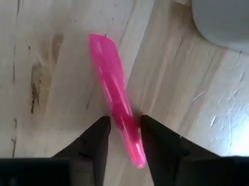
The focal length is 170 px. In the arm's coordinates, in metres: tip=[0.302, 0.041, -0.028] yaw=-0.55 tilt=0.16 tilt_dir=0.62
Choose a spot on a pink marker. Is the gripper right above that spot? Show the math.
Pink marker: at (114, 83)
Spot straight below the gripper: (125, 122)
Gap right in the image: about -0.009 m
Gap up in the image: about 0.028 m
Image right, in the arm's axes = (cos(yaw), sin(yaw)) = (cos(-0.55), sin(-0.55)) = (0.853, -0.523)
Image up, in the arm's axes = (-sin(yaw), cos(yaw)) = (0.523, 0.853)
Move = gap right * image right + gap up * image up = -0.009 * (0.853, -0.523) + 0.028 * (0.523, 0.853) = (0.007, 0.029) m
New position = tip + move = (0.302, 0.041) + (0.007, 0.029) = (0.309, 0.070) m
Distance to move = sqrt(0.007^2 + 0.029^2) = 0.030 m
Lined up (within 0.02 m)? 0.030 >= 0.02, so no
